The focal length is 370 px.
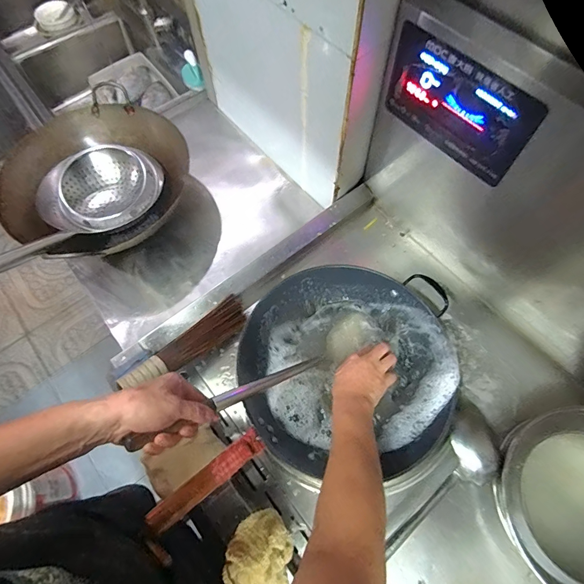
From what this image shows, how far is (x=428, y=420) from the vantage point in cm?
63.7

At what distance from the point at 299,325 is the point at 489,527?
19.28 inches

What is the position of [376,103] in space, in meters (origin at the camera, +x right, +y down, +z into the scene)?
(0.159, -0.356, 0.696)

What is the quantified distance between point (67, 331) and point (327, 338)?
1370mm

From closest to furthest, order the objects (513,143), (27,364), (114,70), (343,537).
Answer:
(343,537) < (513,143) < (114,70) < (27,364)

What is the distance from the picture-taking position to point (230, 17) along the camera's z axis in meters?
0.87

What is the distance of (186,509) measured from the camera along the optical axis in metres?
0.52

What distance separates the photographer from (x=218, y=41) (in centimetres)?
95.8

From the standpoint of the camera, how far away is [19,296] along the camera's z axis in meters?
1.68

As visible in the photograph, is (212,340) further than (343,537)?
Yes

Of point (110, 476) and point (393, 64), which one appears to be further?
point (110, 476)

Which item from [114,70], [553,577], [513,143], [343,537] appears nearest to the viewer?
[343,537]

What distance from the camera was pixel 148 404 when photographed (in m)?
0.44

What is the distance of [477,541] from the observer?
63.6 cm

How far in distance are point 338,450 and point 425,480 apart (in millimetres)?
325

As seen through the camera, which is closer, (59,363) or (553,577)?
(553,577)

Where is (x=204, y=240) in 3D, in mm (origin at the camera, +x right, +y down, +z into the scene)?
(-217, -128, 910)

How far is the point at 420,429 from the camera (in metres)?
0.63

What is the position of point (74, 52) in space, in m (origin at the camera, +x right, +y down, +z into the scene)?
(-0.878, -0.969, 1.485)

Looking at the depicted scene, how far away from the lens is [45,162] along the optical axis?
91.9cm

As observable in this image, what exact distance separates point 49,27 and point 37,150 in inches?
38.12

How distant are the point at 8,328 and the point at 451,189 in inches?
72.64

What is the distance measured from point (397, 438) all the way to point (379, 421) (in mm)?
40
